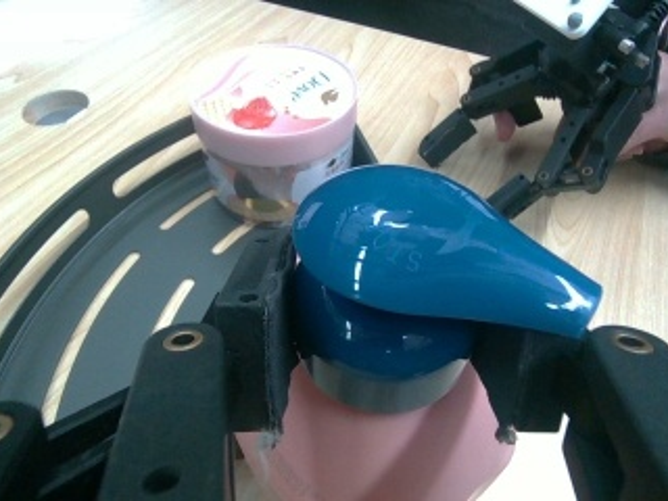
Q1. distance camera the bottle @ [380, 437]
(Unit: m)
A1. 0.098 m

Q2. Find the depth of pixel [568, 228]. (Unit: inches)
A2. 11.5 in

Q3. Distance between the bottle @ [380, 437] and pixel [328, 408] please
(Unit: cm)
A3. 1.3 cm

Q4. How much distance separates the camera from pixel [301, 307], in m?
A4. 0.092 m

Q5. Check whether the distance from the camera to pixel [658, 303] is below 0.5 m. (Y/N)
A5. Y

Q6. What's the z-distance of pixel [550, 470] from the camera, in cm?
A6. 19.8 cm

